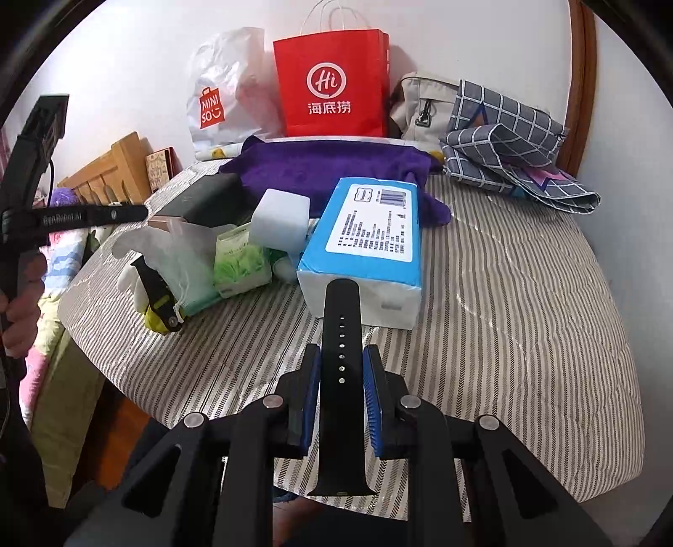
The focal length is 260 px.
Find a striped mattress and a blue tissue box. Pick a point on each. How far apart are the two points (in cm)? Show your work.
Striped mattress: pixel (520, 337), depth ≈ 19.8 cm
Blue tissue box: pixel (365, 240), depth ≈ 19.7 cm
Difference across the image ≈ 17.0 cm
Depth difference = 19.8 - 19.7 = 0.1 cm
Straight-line distance = sqrt(difference across the image^2 + depth difference^2) = sqrt(17.0^2 + 0.1^2) = 17.0 cm
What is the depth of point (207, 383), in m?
0.187
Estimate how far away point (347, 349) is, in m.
0.122
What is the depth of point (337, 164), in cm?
43.5
